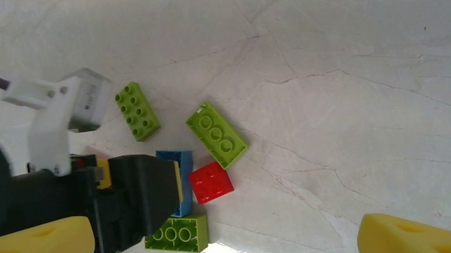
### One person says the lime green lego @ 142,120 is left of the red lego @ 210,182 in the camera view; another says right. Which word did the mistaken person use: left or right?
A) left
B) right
B) right

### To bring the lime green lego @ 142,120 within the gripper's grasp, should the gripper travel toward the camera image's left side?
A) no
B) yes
B) yes

